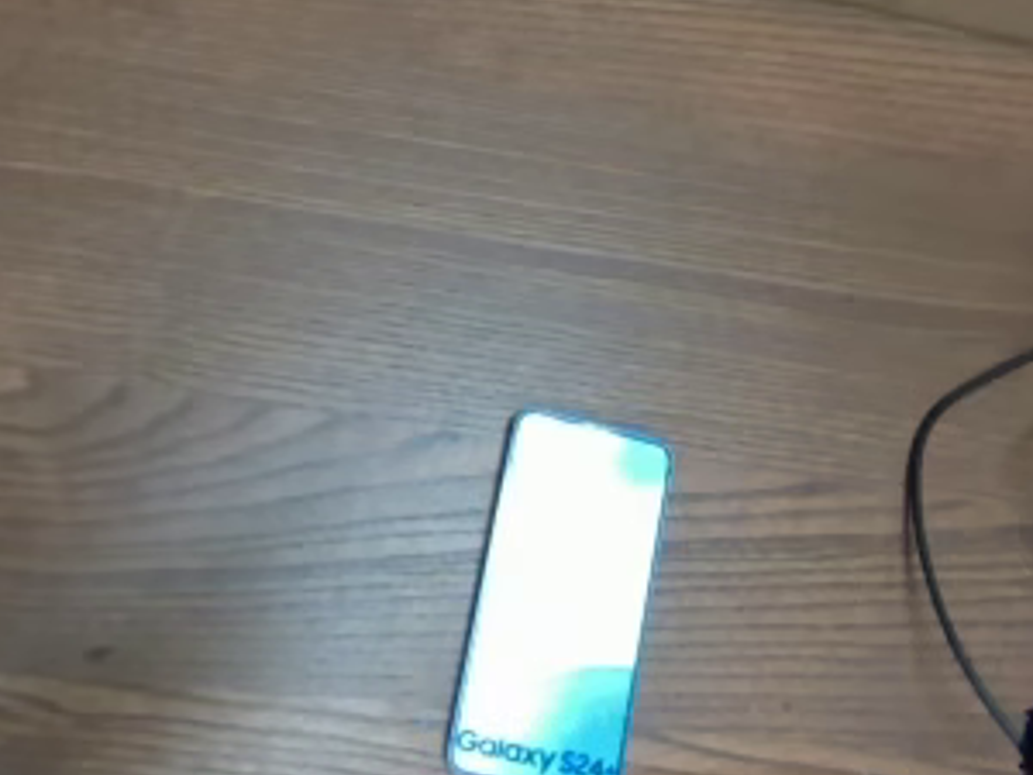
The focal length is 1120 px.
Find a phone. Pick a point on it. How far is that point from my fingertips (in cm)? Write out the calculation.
Where the fingertips would meet: pixel (405, 739), depth ≈ 9.5 cm
Phone: pixel (569, 563), depth ≈ 49.1 cm
Forward = object depth - fingertip depth = 49.1 - 9.5 = 39.6 cm
Right of the fingertips ≈ 6.8 cm
Down from the fingertips ≈ 6.3 cm
Distance = sqrt(forward^2 + right^2 + down^2) = sqrt(39.6^2 + 6.8^2 + 6.3^2) = 40.7 cm
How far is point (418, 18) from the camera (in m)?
0.54
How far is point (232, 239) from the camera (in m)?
0.50
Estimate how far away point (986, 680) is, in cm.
52.7
